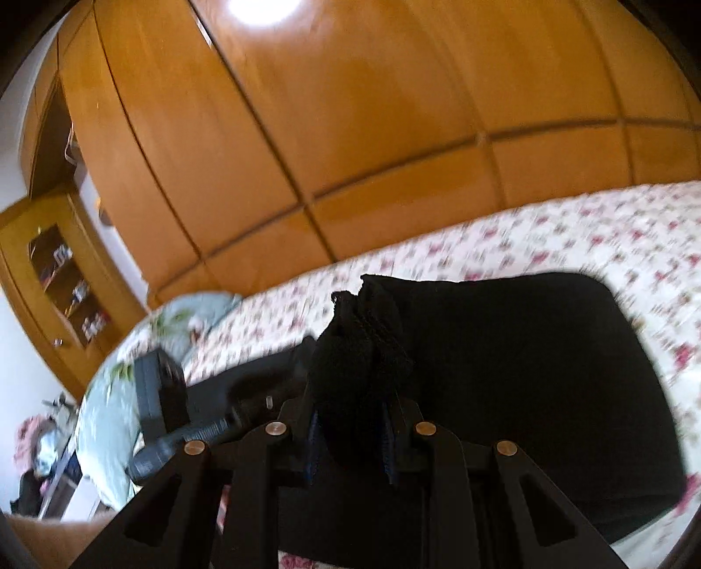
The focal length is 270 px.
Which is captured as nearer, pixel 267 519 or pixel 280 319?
pixel 267 519

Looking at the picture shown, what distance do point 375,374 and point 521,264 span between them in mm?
291

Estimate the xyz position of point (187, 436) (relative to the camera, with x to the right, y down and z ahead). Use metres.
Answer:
(-0.105, 0.086, 0.138)

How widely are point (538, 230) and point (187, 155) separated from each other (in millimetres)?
762

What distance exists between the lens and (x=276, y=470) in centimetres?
6.3

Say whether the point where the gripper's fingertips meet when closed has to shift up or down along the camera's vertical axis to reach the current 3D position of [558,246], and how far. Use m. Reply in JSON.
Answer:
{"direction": "up", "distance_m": 0.113}

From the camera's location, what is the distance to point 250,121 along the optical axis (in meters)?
0.446

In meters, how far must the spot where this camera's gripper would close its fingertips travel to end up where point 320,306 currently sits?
0.326

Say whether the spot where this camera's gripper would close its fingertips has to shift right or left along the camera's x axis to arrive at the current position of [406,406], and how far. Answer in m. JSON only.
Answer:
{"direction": "right", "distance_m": 0.019}

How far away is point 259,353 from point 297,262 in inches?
11.35

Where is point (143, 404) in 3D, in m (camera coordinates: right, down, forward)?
(-0.154, 0.075, 0.148)

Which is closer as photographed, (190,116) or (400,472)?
(400,472)

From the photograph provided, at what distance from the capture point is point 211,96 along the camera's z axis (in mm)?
413

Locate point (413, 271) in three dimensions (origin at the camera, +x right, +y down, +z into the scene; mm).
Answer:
(99, -51, 401)

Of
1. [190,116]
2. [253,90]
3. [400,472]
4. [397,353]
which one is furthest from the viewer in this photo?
[190,116]

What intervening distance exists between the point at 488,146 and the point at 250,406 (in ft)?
1.745

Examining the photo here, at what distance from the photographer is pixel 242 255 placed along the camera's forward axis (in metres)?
0.661

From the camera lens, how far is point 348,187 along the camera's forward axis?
0.506 metres

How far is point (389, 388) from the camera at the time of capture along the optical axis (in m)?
0.096

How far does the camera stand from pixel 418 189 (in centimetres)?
47.4

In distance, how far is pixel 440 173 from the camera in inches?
17.46

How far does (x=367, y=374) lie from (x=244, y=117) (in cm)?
59.4

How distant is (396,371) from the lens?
0.316ft

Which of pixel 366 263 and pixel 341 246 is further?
pixel 341 246

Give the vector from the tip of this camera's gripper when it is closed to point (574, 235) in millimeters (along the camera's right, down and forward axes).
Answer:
(309, -131, 135)

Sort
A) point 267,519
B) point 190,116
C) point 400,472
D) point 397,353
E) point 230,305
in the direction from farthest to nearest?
point 230,305 > point 190,116 > point 397,353 > point 400,472 > point 267,519

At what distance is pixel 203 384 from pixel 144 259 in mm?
728
